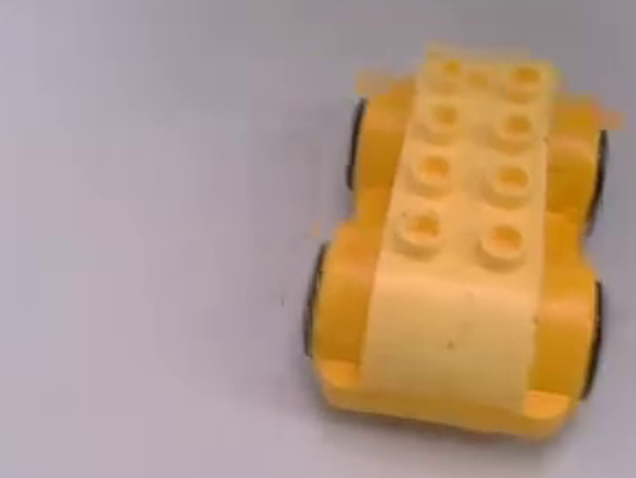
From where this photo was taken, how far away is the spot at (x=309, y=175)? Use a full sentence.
Seen from the camera, the spot at (x=309, y=175) lies at a depth of 23.6 centimetres.
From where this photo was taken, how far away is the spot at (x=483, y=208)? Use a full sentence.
Seen from the camera, the spot at (x=483, y=208) lies at a depth of 17.6 centimetres.
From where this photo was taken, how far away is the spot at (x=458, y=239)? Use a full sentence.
Seen from the camera, the spot at (x=458, y=239) lies at a depth of 17.2 centimetres.
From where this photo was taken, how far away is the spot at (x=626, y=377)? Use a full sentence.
Seen from the camera, the spot at (x=626, y=377) lies at a depth of 19.3 centimetres.
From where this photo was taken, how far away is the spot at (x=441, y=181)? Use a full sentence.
Seen from the camera, the spot at (x=441, y=181) lies at a depth of 17.7 centimetres.
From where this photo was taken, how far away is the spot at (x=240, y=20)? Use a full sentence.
Seen from the camera, the spot at (x=240, y=20) lies at a depth of 28.0 centimetres.
